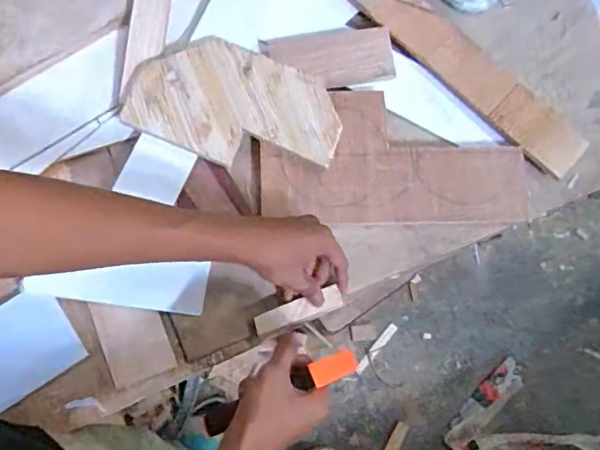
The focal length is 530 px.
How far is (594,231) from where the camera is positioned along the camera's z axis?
1372 millimetres

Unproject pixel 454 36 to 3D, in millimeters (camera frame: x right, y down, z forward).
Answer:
(187, -229, 640)

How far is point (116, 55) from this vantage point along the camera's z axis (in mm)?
648

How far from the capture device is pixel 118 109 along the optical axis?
62.4 centimetres

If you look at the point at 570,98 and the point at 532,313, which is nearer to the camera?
the point at 570,98

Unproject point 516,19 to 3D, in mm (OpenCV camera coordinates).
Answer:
(273, -259, 666)

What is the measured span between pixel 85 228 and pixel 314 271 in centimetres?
26.7

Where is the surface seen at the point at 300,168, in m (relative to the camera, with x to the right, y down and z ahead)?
(0.000, -0.066, 0.614)

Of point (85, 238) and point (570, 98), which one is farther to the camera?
point (570, 98)

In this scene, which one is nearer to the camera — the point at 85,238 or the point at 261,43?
the point at 85,238

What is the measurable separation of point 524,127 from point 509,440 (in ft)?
3.179

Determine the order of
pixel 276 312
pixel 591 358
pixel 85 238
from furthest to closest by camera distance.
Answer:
pixel 591 358 → pixel 276 312 → pixel 85 238

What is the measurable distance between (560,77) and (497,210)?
0.649 ft

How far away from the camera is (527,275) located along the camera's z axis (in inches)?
55.05

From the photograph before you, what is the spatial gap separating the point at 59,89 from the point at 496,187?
0.532 meters

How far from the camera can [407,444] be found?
1316 millimetres

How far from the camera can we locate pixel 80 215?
1.273ft

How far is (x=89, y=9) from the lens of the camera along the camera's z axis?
645mm

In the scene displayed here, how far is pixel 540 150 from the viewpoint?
60.6cm

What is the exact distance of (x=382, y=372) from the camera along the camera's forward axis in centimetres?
136.3

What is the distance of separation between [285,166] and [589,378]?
1.113 meters

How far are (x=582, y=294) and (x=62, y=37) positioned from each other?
1.323 meters

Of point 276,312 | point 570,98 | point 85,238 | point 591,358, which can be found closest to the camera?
point 85,238
